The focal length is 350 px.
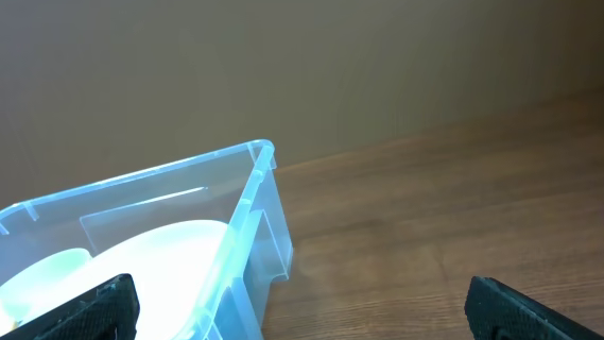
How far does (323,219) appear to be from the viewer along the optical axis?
0.456 m

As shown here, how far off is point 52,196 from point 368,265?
16.26 inches

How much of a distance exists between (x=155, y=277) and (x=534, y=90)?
615 millimetres

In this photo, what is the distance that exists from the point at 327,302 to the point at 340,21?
403 mm

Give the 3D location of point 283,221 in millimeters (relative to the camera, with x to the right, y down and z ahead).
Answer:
(-21, 60, 404)

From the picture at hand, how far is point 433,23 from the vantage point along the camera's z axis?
1.685 feet

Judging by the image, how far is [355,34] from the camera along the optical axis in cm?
52.9

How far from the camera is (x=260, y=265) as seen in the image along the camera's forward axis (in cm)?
36.2

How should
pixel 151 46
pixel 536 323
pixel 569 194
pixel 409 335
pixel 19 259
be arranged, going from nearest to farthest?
pixel 536 323 < pixel 409 335 < pixel 569 194 < pixel 19 259 < pixel 151 46

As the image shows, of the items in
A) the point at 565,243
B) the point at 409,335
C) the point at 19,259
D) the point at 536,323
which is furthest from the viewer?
the point at 19,259

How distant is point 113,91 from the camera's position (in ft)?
1.977

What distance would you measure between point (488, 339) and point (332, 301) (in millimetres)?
259

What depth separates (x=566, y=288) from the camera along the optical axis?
26.6 centimetres

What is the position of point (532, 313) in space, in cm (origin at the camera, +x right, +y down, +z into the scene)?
(4.7, 3.0, 6.9)

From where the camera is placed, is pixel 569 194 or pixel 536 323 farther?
pixel 569 194

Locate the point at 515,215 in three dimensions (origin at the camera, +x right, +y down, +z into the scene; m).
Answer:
(0.224, 0.047, 0.354)

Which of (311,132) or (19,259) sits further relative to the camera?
(311,132)

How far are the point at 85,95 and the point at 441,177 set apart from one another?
0.604 metres

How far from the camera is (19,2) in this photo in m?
0.537

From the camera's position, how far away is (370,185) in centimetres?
49.2

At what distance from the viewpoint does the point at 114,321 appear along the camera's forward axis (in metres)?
0.084

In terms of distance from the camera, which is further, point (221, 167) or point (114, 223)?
point (114, 223)

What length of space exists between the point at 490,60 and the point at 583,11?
138 millimetres
